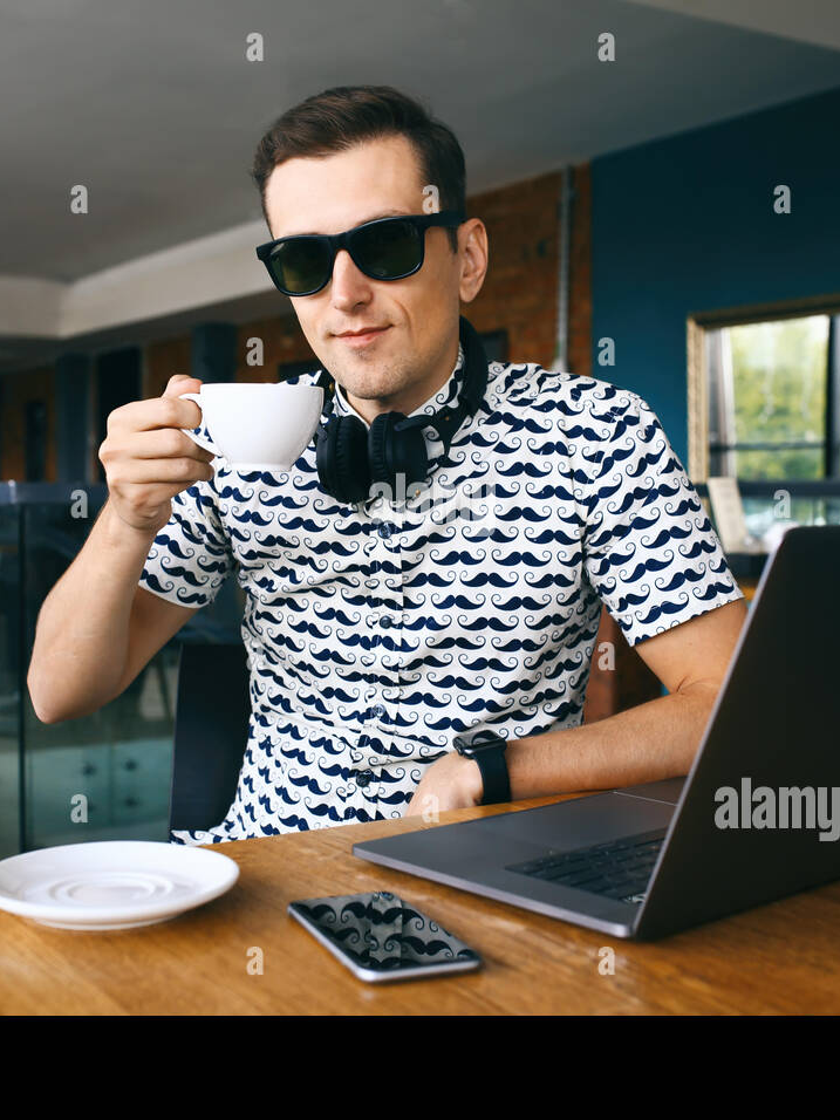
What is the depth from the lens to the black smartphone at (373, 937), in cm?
70.6
